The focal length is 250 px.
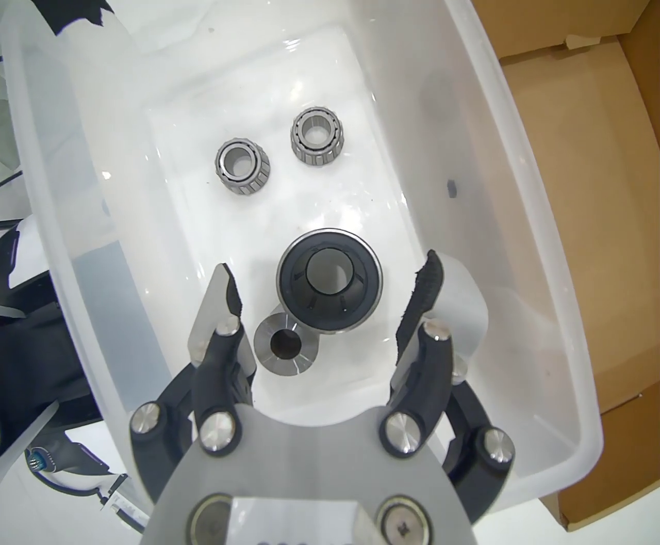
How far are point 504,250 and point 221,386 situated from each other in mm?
119

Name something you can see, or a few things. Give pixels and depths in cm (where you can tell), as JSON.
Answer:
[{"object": "large black-cored ring", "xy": [361, 295]}, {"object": "steel collar", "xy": [284, 350], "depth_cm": 14.0}]

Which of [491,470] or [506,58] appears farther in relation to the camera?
[506,58]

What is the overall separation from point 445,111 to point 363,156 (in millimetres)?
77

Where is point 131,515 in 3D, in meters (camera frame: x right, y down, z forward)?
(-0.615, 0.812, 0.715)

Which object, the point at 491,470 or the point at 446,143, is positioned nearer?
the point at 491,470

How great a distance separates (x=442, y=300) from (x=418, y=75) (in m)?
0.110

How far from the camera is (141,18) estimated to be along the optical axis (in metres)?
0.128

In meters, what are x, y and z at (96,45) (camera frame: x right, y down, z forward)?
(-0.135, -0.131, 0.130)

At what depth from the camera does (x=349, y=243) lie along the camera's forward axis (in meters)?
0.117

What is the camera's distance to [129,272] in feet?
0.604

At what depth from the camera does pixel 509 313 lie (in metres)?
0.112

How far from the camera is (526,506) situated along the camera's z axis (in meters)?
0.182

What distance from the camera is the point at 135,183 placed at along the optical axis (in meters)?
0.190

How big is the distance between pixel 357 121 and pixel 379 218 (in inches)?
2.90

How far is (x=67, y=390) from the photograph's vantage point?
432 mm

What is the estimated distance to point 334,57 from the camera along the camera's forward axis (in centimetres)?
17.6
